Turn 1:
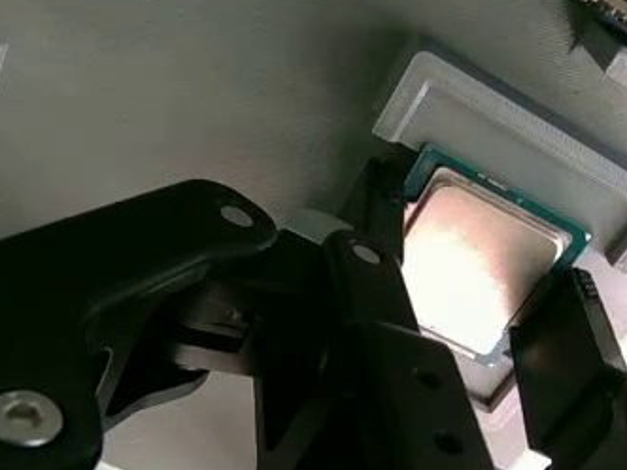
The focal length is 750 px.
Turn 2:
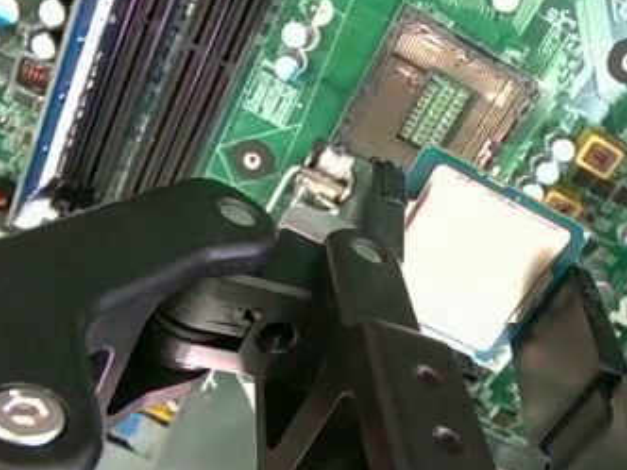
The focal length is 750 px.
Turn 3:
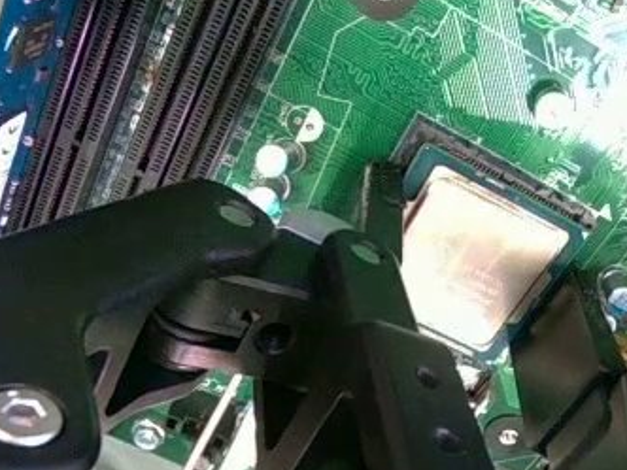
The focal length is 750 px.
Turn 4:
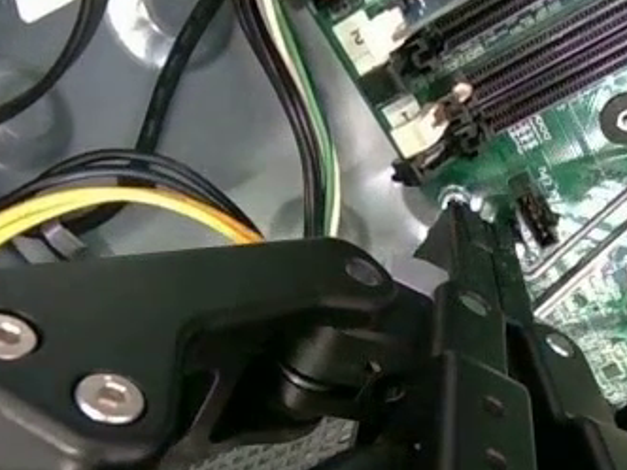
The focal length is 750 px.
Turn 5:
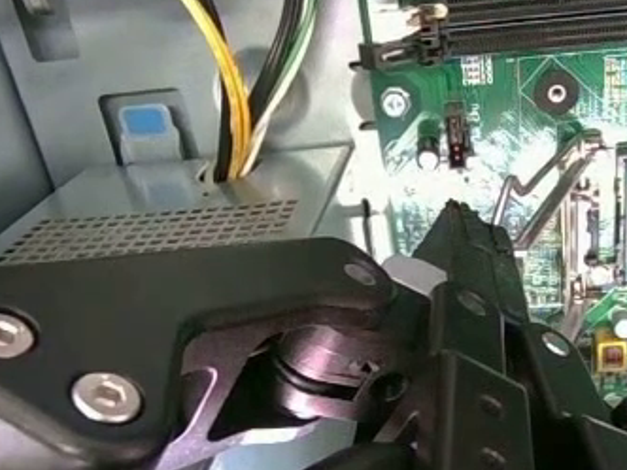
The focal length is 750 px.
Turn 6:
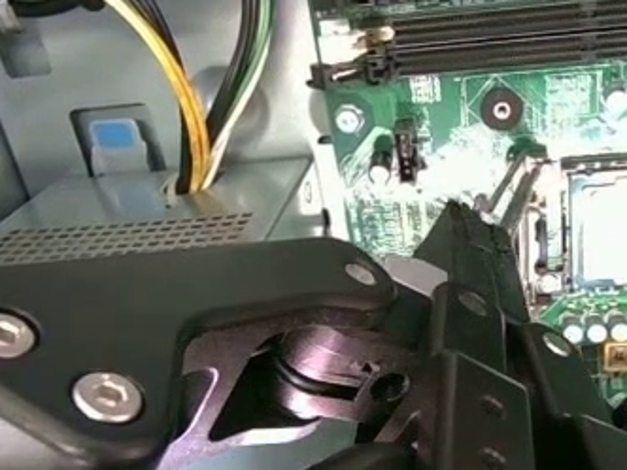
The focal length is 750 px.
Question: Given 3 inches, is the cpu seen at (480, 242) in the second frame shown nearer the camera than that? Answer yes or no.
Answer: no

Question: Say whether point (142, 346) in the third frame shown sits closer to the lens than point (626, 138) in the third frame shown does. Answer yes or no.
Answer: yes

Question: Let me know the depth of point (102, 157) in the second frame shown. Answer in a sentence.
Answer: The camera depth at point (102, 157) in the second frame shown is 8.5 inches.

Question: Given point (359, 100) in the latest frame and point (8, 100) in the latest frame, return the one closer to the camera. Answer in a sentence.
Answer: Of point (359, 100) in the latest frame and point (8, 100) in the latest frame, the shallower in depth is point (359, 100) in the latest frame.

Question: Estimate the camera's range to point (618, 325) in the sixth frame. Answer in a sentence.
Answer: The camera is separated from point (618, 325) in the sixth frame by 8.8 inches.

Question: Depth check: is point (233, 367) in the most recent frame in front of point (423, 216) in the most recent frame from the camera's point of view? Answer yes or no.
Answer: yes

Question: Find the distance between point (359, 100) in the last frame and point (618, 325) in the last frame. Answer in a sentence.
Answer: The straight-line distance between point (359, 100) in the last frame and point (618, 325) in the last frame is 4.1 inches.

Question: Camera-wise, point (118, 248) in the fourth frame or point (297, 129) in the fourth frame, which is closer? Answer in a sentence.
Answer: Between point (118, 248) in the fourth frame and point (297, 129) in the fourth frame, the one that comes first in depth is point (297, 129) in the fourth frame.

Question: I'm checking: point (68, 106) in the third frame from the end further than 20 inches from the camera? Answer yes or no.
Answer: no

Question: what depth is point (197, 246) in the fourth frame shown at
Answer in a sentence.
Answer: From the look of it, point (197, 246) in the fourth frame shown is 8.3 inches from the camera.

